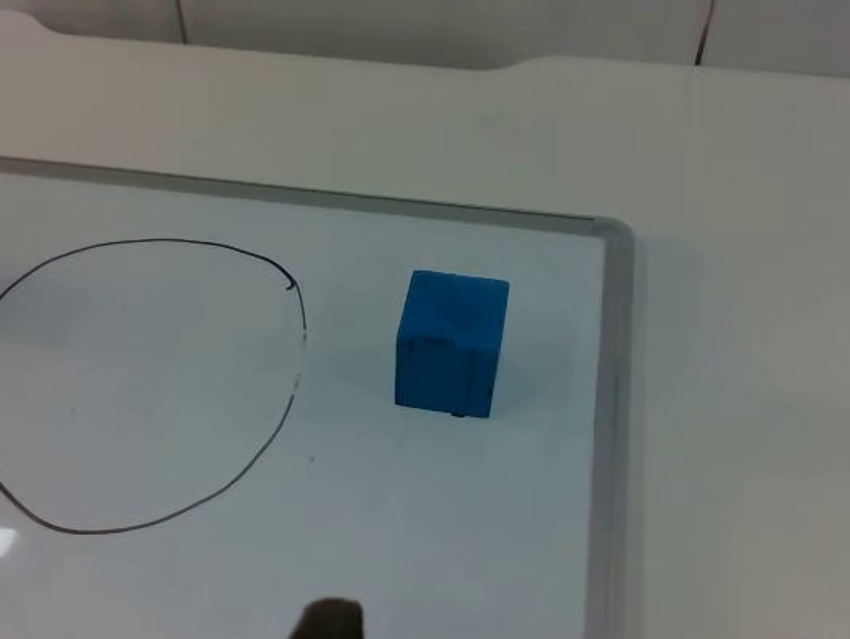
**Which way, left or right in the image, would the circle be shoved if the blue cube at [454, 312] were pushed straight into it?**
left

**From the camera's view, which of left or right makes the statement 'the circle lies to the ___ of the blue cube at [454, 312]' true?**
left

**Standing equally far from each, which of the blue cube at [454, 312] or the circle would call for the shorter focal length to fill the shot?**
the circle

